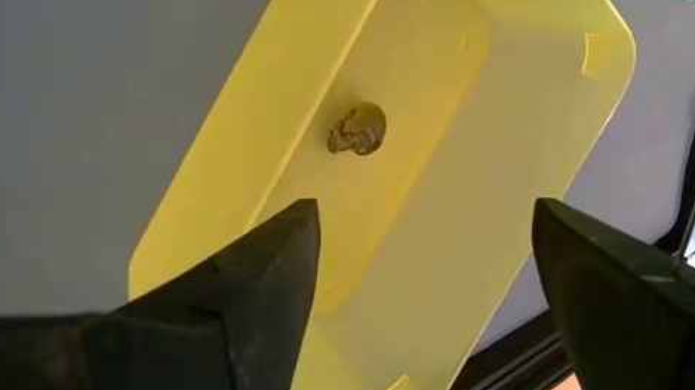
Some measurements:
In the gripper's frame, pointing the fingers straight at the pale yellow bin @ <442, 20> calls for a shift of 1.5cm to the right and 3.3cm up.
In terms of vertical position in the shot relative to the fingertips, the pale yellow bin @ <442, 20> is further up.
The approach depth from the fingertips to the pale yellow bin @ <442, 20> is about 12.0cm.
